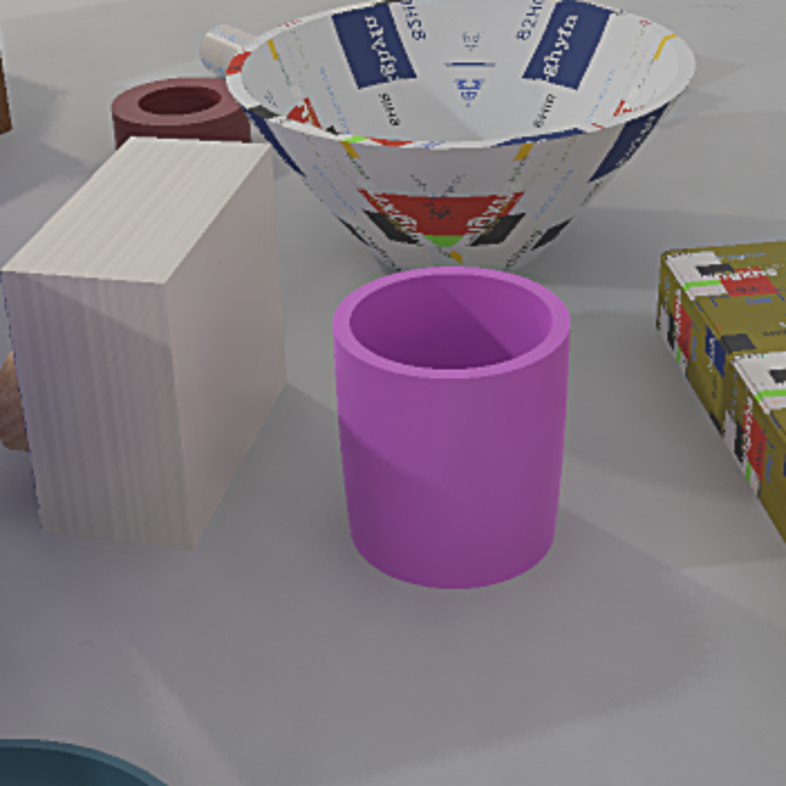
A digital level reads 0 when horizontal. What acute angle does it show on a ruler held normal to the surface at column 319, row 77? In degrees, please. 34 deg
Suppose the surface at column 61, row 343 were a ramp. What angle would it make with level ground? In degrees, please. 90 deg
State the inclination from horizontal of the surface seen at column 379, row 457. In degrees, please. 89 deg
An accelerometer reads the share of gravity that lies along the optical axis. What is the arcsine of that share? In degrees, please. 31 deg
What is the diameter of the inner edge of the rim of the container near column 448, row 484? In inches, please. 1.8 in
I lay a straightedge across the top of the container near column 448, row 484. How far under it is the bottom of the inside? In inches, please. 2.1 in
